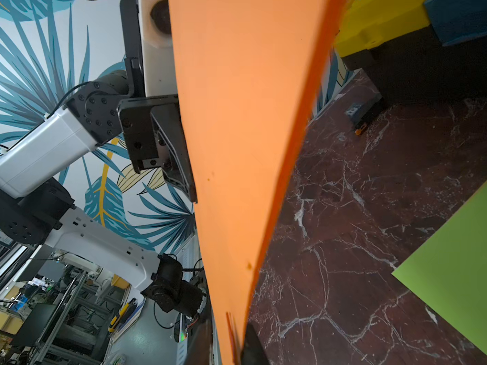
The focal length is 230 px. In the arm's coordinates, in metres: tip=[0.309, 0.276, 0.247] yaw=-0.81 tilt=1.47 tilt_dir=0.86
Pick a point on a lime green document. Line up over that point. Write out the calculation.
Lime green document: pixel (482, 272)
Going straight down, the gripper lands at: (231, 339)
Error right in the picture ~ 0.117 m
Error up in the picture ~ 0.098 m
Picture right, in the arm's axes = (cos(yaw), sin(yaw)) = (cos(-0.81), sin(-0.81)) = (0.689, -0.724)
Picture up, in the arm's axes = (-sin(yaw), cos(yaw)) = (0.724, 0.689)
Move = error right * picture right + error up * picture up = 0.117 * (0.689, -0.724) + 0.098 * (0.724, 0.689) = (0.152, -0.017) m
Target = tip + move = (0.309, 0.276) + (0.152, -0.017) = (0.461, 0.259) m
Length of the move = sqrt(0.152**2 + (-0.017)**2) = 0.153 m
Lined up before the move (within 0.02 m)? 0.153 >= 0.02, so no
